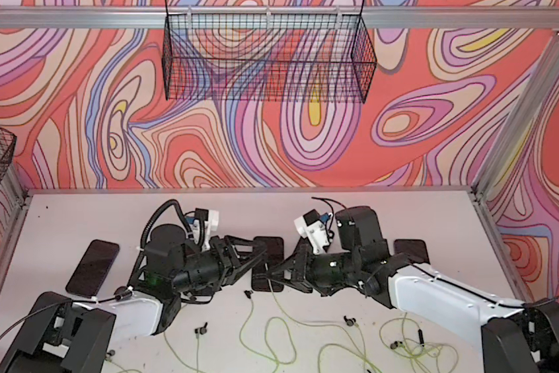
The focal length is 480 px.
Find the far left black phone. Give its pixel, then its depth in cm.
(90, 272), 104.5 cm
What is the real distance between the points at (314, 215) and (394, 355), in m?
0.328
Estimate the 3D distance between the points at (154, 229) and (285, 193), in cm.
56.5
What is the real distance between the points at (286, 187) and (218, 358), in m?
0.519
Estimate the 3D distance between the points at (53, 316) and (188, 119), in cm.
67.9
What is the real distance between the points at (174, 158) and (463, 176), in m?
0.746
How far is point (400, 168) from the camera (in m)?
1.226
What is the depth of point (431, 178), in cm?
126.1
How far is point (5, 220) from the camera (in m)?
1.216
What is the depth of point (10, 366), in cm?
52.0
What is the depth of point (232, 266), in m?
0.814
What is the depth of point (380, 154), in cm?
119.0
